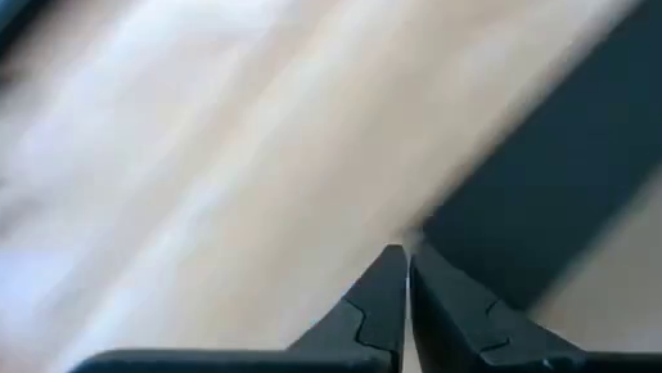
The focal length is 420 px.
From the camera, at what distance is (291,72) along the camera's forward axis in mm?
233

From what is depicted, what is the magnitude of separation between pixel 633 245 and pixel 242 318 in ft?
0.593

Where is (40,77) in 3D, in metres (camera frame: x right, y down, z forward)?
(-0.187, -0.070, 0.284)

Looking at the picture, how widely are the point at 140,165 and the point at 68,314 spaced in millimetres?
89

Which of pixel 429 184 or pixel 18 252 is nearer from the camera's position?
pixel 429 184

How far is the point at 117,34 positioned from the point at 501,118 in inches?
9.45

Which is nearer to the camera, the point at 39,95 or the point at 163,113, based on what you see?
the point at 163,113

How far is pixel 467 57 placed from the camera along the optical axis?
0.675ft

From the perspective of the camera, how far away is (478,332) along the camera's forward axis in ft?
0.200

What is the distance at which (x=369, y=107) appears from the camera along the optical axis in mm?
214

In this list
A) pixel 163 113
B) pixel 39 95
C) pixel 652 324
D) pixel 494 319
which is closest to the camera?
pixel 494 319

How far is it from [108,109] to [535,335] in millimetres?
270

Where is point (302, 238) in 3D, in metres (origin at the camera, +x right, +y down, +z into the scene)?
(-0.013, 0.026, 0.208)

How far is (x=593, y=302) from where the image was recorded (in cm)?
16.5

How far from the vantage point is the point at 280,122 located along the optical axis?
0.745 ft

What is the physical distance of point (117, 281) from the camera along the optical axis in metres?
0.232

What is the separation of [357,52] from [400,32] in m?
0.025

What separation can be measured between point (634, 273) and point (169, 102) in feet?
0.829

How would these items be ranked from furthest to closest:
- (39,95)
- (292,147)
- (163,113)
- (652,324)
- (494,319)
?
(39,95) → (163,113) → (292,147) → (652,324) → (494,319)

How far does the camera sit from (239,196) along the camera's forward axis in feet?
0.734

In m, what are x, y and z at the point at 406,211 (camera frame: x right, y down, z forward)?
(0.037, 0.012, 0.197)

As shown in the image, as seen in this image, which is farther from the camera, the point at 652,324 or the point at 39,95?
the point at 39,95

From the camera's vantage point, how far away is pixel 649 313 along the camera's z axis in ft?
0.519
